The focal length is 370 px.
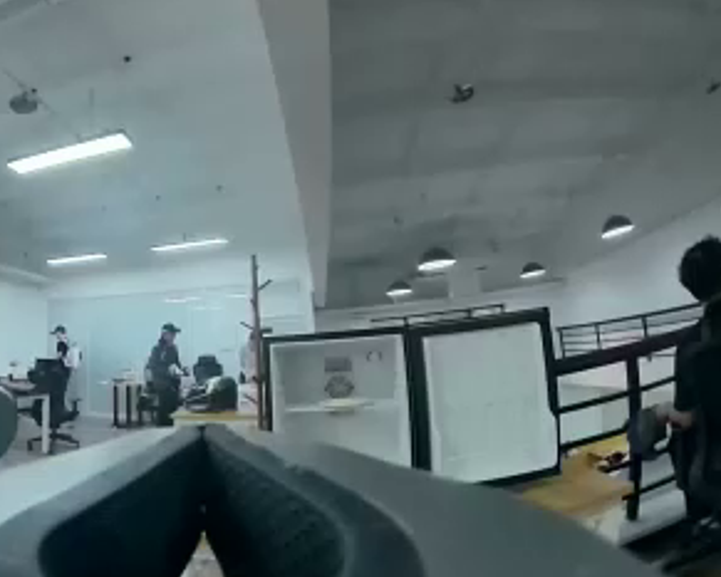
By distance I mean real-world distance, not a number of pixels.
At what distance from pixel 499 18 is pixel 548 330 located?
3.007 meters

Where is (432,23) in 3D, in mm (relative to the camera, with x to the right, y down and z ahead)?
(738, -2099, 2802)

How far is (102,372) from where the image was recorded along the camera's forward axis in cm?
478.7

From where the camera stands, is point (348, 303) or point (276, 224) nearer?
point (276, 224)

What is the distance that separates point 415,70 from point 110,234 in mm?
5166

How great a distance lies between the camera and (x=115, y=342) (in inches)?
193.31

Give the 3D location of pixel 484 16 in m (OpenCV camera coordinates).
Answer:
(1.187, -2.144, 2.804)

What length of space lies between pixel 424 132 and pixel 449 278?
112.11 inches

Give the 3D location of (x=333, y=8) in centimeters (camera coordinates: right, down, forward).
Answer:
(-4.9, -207.3, 244.2)

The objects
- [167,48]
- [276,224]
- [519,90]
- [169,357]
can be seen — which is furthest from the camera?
[276,224]

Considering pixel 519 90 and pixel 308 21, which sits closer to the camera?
pixel 308 21

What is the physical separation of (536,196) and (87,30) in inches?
255.68

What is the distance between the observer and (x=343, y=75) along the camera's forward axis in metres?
3.207

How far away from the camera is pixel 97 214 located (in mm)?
4623

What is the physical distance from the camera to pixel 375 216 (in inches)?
236.57

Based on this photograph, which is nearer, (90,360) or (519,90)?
(519,90)

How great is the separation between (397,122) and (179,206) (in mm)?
3381

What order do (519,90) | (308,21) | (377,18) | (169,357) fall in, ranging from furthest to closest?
(169,357) → (519,90) → (377,18) → (308,21)

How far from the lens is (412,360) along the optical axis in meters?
1.027

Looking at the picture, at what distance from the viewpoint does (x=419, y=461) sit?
3.245 feet

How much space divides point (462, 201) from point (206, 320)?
433.4 cm

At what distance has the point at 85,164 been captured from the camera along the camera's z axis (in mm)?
3476

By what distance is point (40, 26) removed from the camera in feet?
5.253
